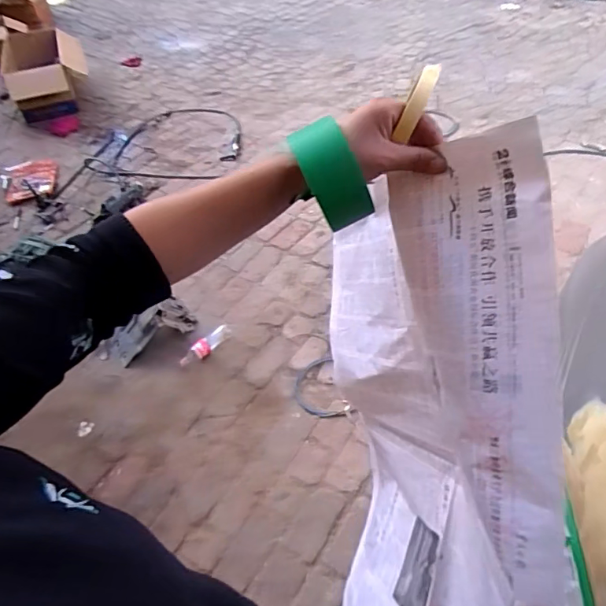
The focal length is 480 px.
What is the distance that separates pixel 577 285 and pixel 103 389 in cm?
153.5

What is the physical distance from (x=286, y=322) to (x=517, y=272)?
160.2 cm

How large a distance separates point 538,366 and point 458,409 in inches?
3.19

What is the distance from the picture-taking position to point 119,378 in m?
1.81

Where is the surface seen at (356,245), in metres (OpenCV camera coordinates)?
(0.085, -0.091, 0.773)

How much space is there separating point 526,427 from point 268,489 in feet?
4.08

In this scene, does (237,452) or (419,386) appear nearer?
(419,386)

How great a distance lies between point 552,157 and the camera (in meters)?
2.55

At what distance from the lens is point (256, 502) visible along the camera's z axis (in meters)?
1.48

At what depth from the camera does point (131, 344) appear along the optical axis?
1.88 m

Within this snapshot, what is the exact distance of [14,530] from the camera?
0.788 ft

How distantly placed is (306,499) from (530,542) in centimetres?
117.0

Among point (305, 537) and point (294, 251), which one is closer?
point (305, 537)

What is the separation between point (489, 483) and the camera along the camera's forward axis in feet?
1.36

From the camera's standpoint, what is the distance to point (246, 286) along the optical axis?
84.52 inches

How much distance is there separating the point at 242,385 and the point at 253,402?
3.25 inches

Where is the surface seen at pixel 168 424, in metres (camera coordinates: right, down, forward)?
(-0.463, 0.417, 1.662)

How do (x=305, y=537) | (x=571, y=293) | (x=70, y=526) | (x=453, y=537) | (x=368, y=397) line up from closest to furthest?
(x=70, y=526) → (x=453, y=537) → (x=368, y=397) → (x=571, y=293) → (x=305, y=537)

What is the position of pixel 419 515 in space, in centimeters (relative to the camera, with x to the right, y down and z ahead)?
(16.9, 30.8, 70.1)

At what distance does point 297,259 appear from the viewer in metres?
2.21

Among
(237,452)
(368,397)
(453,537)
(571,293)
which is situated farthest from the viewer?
(237,452)

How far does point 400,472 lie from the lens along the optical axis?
760 millimetres

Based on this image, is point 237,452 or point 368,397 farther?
point 237,452
